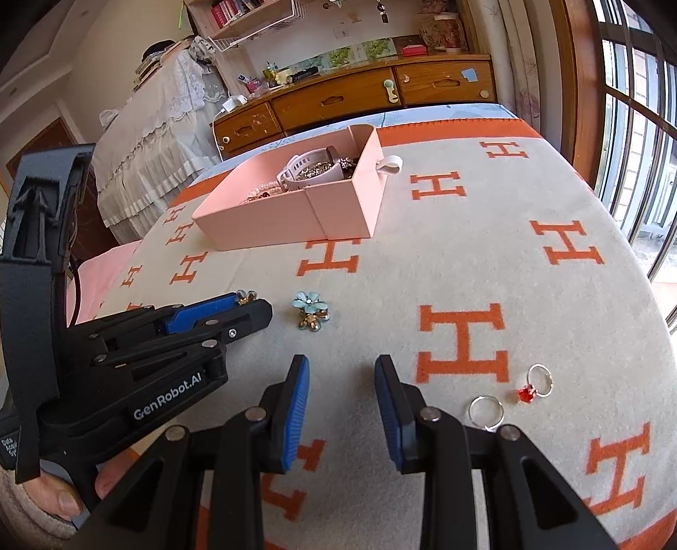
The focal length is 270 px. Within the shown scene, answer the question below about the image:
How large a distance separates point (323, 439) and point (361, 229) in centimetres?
14.1

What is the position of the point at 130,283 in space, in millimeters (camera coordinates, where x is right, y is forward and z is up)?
(-314, 321, -7)

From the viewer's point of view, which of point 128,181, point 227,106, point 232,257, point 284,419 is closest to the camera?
point 284,419

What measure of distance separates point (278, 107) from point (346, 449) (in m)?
1.146

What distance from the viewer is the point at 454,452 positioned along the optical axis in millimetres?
58

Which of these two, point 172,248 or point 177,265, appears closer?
point 177,265

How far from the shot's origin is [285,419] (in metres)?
0.073

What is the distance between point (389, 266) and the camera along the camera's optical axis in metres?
0.173

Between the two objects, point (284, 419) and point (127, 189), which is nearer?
point (284, 419)

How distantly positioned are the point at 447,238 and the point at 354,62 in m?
1.457

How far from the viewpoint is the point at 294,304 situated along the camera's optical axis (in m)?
0.154

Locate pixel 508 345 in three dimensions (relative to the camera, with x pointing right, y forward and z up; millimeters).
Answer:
(85, 112, -34)

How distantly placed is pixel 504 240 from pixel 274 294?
0.543ft

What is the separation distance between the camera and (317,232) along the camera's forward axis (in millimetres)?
210

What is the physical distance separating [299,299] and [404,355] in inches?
2.70

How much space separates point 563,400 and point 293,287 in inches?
7.05

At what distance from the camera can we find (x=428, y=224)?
18.8 centimetres

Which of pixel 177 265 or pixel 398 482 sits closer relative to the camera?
pixel 398 482

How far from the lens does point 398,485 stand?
87 mm

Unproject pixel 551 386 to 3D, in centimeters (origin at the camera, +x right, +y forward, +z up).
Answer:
(10.0, 8.9, -5.0)

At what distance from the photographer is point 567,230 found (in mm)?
141

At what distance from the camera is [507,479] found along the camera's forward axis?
46 mm

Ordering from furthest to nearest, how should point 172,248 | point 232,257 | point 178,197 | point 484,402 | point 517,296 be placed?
point 178,197 → point 172,248 → point 232,257 → point 517,296 → point 484,402
